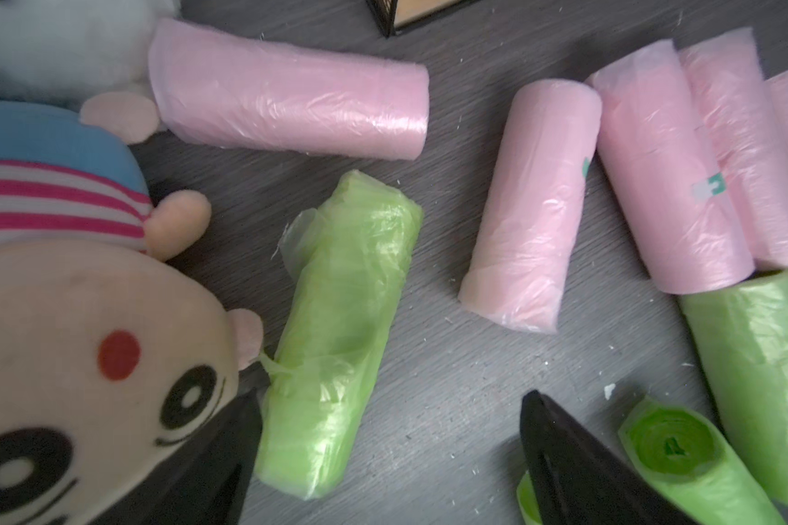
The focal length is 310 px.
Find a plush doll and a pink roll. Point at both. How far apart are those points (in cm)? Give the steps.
Plush doll: pixel (95, 352), depth ≈ 9.9 cm
Pink roll: pixel (241, 93), depth ≈ 14.8 cm
Offset in the image plane ≈ 10.4 cm
Depth offset = 14.8 − 9.9 = 4.9 cm
Straight-line distance = √(offset in the image plane² + depth offset²) = √(10.4² + 4.9²) = 11.5 cm
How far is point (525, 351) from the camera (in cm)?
20.5
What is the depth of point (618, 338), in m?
0.21
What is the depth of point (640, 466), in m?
0.19
